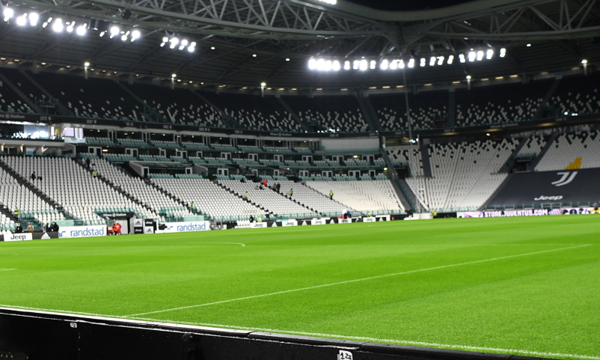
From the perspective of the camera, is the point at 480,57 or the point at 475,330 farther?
the point at 480,57

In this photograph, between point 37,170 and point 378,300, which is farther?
point 37,170

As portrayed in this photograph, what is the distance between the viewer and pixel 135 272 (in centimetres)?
1506

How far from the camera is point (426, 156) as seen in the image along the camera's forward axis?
77.7m

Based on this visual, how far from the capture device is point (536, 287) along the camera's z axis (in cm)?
1079

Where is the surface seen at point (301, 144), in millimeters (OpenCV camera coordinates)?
(12, -4142, 76711)

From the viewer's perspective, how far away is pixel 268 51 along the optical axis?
199ft

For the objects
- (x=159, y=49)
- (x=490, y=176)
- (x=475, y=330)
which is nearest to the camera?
(x=475, y=330)

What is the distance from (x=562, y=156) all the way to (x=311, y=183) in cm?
2556

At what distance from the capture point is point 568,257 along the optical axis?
15.9 metres

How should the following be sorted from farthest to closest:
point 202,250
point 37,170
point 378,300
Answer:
point 37,170, point 202,250, point 378,300

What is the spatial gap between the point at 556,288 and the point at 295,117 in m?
66.8

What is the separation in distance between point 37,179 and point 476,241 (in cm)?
3678

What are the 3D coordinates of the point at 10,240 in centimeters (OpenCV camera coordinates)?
(-1745, 364, 3790)

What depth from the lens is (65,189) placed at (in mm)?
48524

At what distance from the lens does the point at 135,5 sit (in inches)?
1429

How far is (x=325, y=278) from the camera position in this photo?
12.9 meters

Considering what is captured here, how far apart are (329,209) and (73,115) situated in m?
25.5

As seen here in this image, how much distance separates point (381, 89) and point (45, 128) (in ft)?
138

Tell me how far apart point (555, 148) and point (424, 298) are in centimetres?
6664

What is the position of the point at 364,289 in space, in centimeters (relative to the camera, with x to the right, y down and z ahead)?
(106, 183, 1107)

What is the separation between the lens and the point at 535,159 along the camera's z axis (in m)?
72.0

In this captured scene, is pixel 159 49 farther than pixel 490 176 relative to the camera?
No
